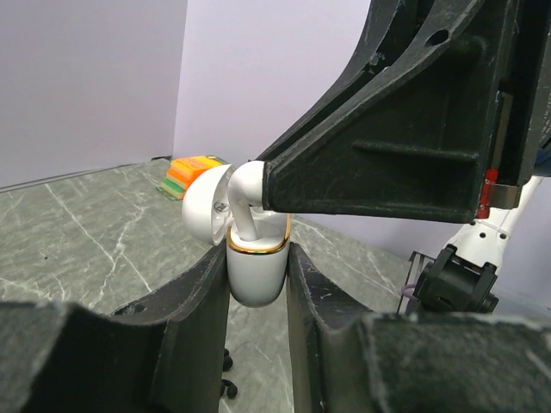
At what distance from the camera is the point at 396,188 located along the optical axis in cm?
11.9

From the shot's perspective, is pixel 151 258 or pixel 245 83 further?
pixel 245 83

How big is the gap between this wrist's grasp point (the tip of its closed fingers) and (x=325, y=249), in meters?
0.55

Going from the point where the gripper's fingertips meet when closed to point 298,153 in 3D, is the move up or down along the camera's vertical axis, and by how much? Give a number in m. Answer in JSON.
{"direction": "up", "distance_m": 0.035}

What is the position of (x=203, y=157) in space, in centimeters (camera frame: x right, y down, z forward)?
(-17.2, -12.4, 82.2)

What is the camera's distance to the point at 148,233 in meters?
0.60

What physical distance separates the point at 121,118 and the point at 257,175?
828 mm

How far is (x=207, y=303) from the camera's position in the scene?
8.8 centimetres

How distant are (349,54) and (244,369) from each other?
616mm

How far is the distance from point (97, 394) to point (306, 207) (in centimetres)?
7.6

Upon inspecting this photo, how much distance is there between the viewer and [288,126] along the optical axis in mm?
800

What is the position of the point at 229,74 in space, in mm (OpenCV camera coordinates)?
(-112, -335, 837)

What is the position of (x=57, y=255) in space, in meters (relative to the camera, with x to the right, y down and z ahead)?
(-0.325, 0.070, 0.499)

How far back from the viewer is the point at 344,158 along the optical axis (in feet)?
0.36

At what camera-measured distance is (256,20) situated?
2.503ft

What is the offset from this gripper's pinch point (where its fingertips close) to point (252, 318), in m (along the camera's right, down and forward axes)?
(-0.024, 0.135, 0.317)

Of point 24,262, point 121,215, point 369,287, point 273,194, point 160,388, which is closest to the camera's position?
point 160,388

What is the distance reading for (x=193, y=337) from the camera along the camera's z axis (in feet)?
0.24

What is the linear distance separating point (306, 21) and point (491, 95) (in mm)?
698

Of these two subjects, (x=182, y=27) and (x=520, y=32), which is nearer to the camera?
(x=520, y=32)

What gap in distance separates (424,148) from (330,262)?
1.762 ft

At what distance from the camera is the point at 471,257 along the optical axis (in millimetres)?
408

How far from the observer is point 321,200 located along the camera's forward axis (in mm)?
109

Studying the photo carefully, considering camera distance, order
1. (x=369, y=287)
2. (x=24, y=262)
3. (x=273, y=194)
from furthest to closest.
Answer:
(x=369, y=287), (x=24, y=262), (x=273, y=194)

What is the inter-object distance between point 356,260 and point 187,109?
611 mm

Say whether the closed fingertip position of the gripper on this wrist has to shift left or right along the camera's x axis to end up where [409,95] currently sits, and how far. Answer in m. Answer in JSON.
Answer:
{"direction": "right", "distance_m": 0.052}

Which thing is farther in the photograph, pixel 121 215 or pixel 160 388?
pixel 121 215
